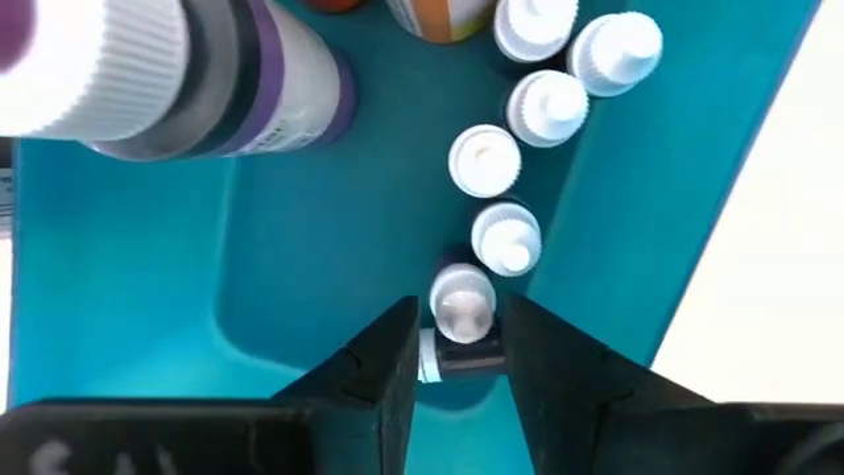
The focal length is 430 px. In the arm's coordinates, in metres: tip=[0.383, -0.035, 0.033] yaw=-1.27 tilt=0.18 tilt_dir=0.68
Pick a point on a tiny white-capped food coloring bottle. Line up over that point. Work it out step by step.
Tiny white-capped food coloring bottle: at (460, 302)
Going straight down, the gripper lands at: (465, 315)
Error right in the picture ≈ -0.001 m
Error up in the picture ≈ 0.003 m
Picture right, in the arm's axes = (cos(yaw), sin(yaw)) = (cos(-1.27), sin(-1.27)) = (0.296, -0.955)
Picture up, in the arm's axes = (-sin(yaw), cos(yaw)) = (0.955, 0.296)
Move = error right · picture right + error up · picture up = -0.001 · (0.296, -0.955) + 0.003 · (0.955, 0.296) = (0.003, 0.002) m
Target = tip + move = (0.383, -0.035) + (0.003, 0.002) = (0.386, -0.033) m
Distance to move = √(0.003² + 0.002²) = 0.004 m
Already lined up (within 0.02 m)? 0.004 < 0.02, so yes
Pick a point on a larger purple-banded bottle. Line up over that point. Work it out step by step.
Larger purple-banded bottle: at (198, 73)
Going straight down, the gripper lands at: (465, 315)
Error right in the picture ≈ -0.039 m
Error up in the picture ≈ 0.051 m
Picture right, in the arm's axes = (cos(yaw), sin(yaw)) = (cos(-1.27), sin(-1.27)) = (0.296, -0.955)
Picture up, in the arm's axes = (-sin(yaw), cos(yaw)) = (0.955, 0.296)
Move = error right · picture right + error up · picture up = -0.039 · (0.296, -0.955) + 0.051 · (0.955, 0.296) = (0.037, 0.052) m
Target = tip + move = (0.383, -0.035) + (0.037, 0.052) = (0.420, 0.017) m
Distance to move = √(0.037² + 0.052²) = 0.064 m
Already lined up (within 0.02 m)? 0.064 ≥ 0.02, so no
